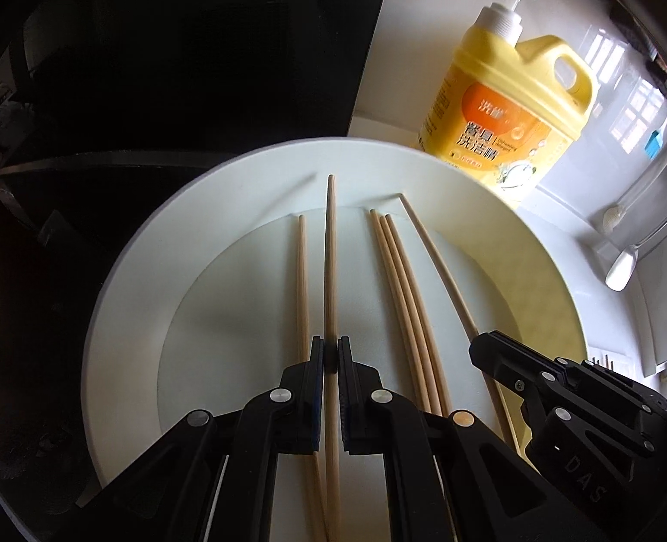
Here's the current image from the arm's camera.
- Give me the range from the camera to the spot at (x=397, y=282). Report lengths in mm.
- The depth is 170 mm.
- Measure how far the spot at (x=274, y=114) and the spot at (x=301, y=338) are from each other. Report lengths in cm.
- They're about 17.6 cm apart.
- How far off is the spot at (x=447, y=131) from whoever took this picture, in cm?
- Roughly 17.7 cm from the viewpoint.
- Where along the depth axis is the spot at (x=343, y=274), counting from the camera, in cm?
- It's roughly 17.0 cm from the lens.
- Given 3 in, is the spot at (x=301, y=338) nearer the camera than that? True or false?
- false
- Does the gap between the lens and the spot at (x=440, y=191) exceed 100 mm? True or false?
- true
